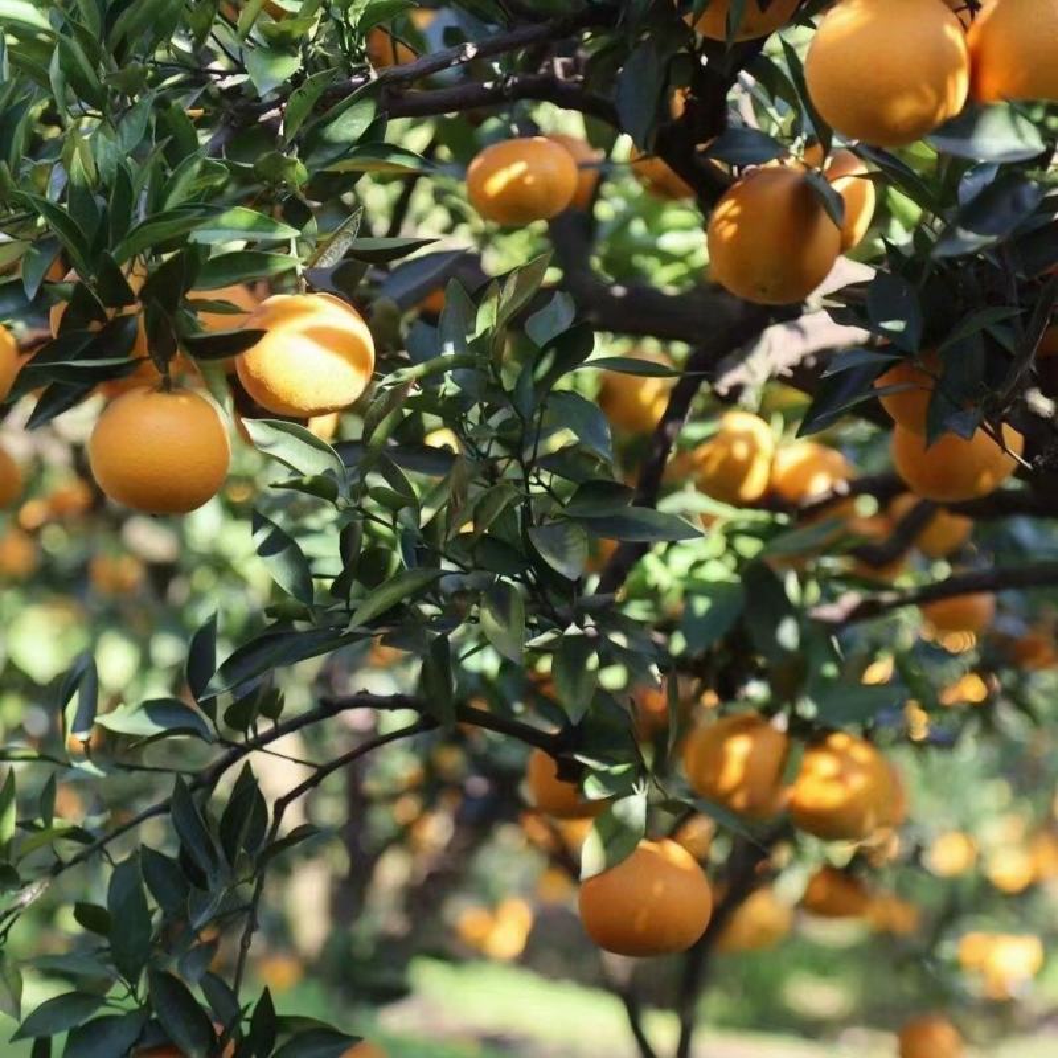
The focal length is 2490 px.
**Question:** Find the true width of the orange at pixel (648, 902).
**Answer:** 0.07 m

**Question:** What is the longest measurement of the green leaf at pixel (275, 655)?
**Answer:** 0.08 m

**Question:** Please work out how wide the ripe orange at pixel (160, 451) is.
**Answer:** 0.07 m

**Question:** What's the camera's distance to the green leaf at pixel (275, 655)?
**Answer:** 1.29 m

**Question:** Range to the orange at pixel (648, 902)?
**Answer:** 1.37 m

